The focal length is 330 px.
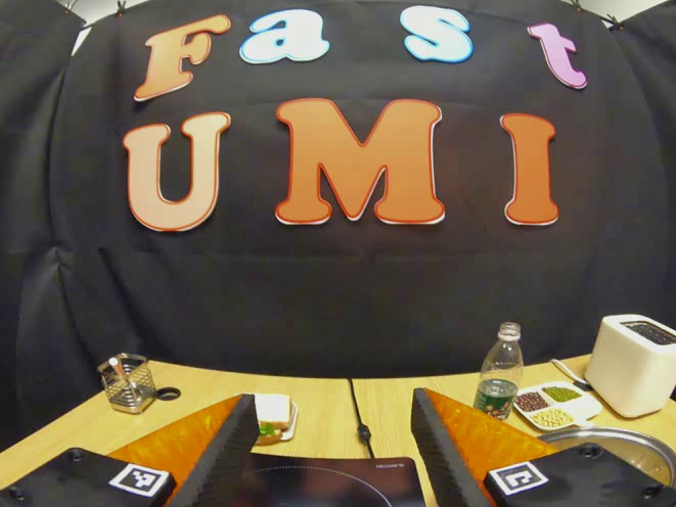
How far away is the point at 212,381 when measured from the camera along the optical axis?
644 mm

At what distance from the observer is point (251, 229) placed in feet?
2.434

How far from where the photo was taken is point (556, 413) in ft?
1.297

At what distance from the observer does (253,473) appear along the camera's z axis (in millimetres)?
285

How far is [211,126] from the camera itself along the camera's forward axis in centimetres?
72.8

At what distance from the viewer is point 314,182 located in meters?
0.726

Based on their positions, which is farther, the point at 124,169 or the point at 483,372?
the point at 124,169

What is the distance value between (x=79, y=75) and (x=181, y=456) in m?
1.292

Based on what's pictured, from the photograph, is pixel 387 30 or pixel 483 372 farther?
pixel 387 30

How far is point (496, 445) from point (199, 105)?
93.2 centimetres

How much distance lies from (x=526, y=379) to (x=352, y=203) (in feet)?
1.928

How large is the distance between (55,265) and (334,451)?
0.918 metres

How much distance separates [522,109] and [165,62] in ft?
3.440

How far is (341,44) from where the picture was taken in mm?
710

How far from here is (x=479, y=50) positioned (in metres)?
0.693

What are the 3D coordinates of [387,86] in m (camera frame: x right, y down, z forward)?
(0.126, -0.472, 0.711)

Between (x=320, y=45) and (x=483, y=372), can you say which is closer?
(x=483, y=372)

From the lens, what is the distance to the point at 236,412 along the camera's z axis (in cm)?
11.6

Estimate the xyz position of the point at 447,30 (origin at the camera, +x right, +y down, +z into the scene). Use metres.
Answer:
(0.326, -0.733, 0.697)

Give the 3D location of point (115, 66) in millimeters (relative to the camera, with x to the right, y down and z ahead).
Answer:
(-757, -729, 743)

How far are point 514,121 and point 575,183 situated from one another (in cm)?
25.5
